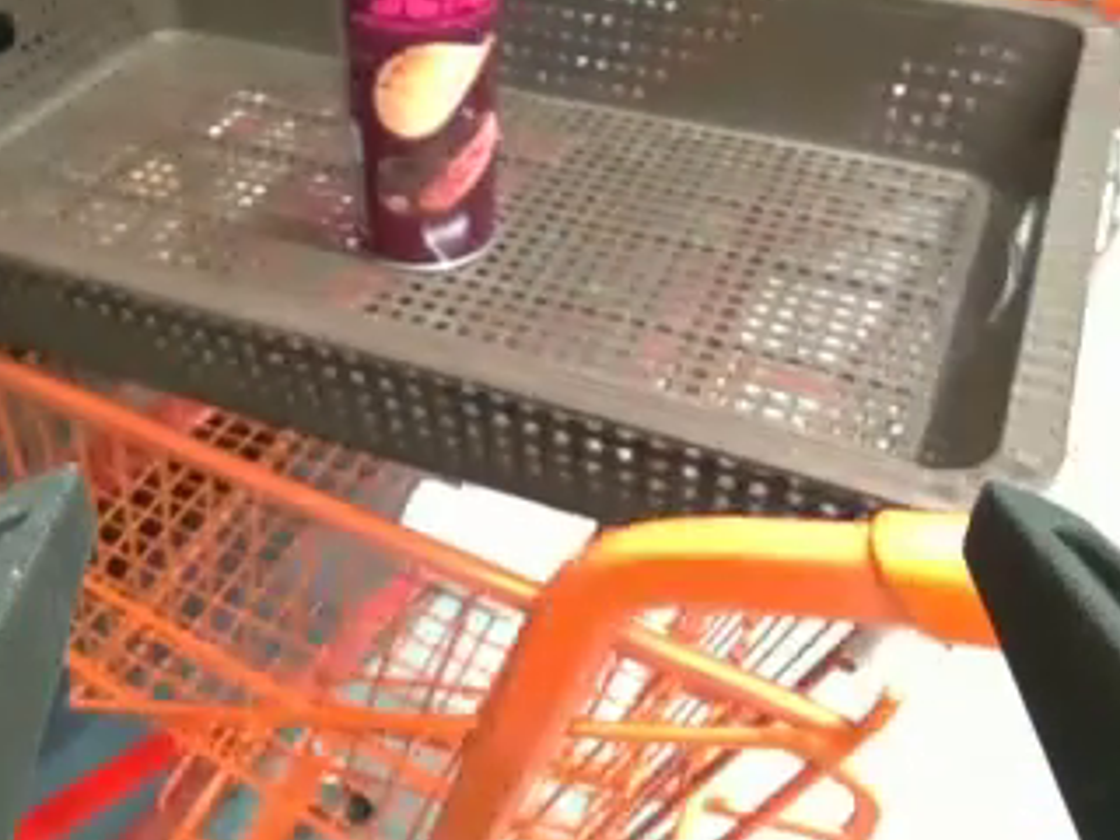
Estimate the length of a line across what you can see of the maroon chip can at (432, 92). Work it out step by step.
Real size ≈ 5.7 cm
Edges: (351, 92), (491, 92)
Size in pixels = 491 - 351 = 140 px
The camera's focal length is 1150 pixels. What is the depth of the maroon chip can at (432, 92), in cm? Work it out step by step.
Depth = focal length · real size / size in pixels = 1150 · 5.7 / 140 = 46.8 cm
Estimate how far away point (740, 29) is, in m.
0.551
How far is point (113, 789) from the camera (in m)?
1.065
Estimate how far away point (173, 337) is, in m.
0.395
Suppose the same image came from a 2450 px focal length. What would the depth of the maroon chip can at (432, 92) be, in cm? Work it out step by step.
Depth = focal length · real size / size in pixels = 2450 · 5.7 / 140 = 99.8 cm
